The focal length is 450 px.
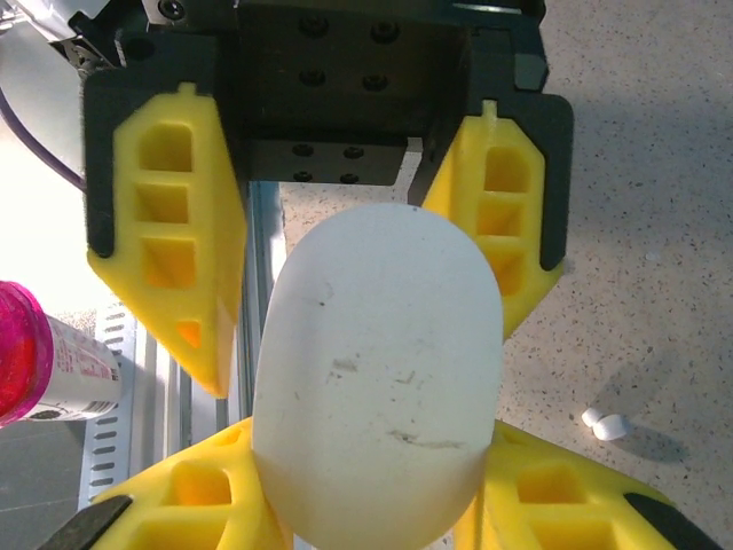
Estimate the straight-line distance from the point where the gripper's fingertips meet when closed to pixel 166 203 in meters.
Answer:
0.067

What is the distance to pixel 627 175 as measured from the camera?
14.34 inches

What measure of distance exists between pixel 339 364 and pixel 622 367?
0.304 metres

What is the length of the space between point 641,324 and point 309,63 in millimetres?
309

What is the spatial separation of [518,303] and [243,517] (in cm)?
6.9

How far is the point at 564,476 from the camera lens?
68 millimetres

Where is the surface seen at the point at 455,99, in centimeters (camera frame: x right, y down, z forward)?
(2.1, -4.4, 10.8)

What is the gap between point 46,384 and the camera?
0.264 m

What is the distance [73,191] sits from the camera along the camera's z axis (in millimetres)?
453

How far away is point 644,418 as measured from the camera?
0.296 metres

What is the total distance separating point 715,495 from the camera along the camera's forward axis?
10.82 inches

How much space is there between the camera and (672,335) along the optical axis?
0.313 m

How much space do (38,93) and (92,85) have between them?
570 millimetres

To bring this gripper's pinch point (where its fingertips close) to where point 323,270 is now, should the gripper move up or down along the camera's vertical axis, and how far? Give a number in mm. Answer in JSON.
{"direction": "up", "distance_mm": 36}

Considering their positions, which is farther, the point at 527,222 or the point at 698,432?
the point at 698,432

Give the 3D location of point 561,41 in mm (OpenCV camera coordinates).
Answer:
(186, -229, 427)

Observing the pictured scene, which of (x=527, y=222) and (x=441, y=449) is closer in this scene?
(x=441, y=449)

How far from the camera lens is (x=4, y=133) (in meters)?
0.497

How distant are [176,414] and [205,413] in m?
0.024

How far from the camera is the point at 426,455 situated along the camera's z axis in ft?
0.231

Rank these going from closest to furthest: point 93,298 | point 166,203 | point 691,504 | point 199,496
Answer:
point 199,496 → point 166,203 → point 691,504 → point 93,298

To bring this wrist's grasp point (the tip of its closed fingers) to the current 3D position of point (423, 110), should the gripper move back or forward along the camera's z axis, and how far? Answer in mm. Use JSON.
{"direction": "forward", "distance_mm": 34}

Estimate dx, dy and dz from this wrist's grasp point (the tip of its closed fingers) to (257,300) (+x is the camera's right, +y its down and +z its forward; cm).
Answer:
(-9.3, -1.7, 27.9)

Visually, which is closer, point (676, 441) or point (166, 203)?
point (166, 203)

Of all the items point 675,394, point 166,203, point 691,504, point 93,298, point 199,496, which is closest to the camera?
point 199,496

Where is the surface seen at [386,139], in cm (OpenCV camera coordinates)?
(0.6, -4.3, 13.9)

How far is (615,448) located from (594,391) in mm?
38
